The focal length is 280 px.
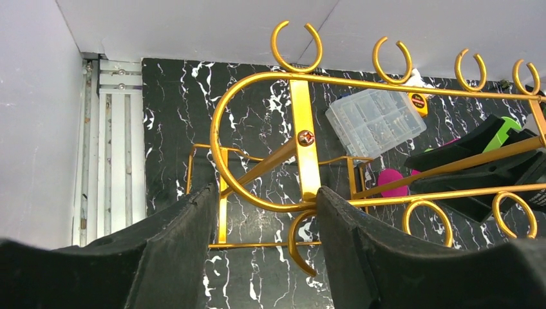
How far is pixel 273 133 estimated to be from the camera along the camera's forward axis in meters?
0.535

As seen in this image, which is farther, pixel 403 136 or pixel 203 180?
pixel 403 136

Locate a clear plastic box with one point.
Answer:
(375, 121)

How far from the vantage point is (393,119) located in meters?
0.599

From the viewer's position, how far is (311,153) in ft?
0.509

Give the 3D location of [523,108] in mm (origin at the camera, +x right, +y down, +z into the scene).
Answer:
(779, -149, 839)

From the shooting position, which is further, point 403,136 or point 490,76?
point 490,76

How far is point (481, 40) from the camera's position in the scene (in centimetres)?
62.9

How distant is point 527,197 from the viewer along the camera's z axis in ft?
0.985

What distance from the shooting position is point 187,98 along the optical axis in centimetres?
50.2

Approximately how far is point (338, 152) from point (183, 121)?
0.309 meters

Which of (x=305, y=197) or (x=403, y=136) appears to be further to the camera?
(x=403, y=136)

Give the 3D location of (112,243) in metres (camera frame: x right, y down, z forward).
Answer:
(-0.041, 0.023, 0.072)

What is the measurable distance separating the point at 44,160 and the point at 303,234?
39.1 centimetres

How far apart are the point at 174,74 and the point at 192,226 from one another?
0.463 meters

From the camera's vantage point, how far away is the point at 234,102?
0.530 m

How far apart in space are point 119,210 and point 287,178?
28.3 centimetres

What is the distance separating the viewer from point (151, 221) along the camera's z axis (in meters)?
0.094
